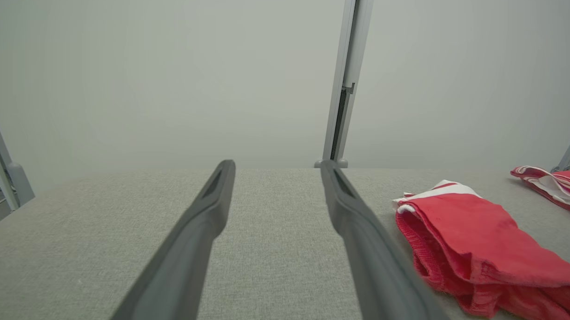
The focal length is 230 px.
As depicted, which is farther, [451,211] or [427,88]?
[427,88]

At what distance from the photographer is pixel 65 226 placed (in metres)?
0.286

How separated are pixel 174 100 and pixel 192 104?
0.053 meters

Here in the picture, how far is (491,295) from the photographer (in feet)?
0.625

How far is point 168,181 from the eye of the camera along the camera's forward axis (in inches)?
15.85

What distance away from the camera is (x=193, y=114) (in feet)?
2.257

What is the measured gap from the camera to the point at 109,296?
0.207m

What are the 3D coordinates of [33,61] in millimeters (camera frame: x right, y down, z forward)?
(-691, -271, 571)

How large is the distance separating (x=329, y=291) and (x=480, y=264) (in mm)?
131

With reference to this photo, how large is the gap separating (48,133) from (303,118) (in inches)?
31.32

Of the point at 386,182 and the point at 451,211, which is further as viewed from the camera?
the point at 386,182

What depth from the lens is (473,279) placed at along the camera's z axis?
186 millimetres

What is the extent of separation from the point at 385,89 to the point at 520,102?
0.528 meters

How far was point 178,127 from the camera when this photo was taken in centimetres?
70.2

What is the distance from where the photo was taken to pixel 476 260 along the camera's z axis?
185 millimetres

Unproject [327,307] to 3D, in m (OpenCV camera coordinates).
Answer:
(0.038, 0.136, 0.212)

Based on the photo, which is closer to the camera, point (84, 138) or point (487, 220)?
point (487, 220)

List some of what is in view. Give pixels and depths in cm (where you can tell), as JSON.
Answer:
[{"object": "garment", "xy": [471, 231], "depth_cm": 23.2}, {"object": "jersey", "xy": [550, 182]}]
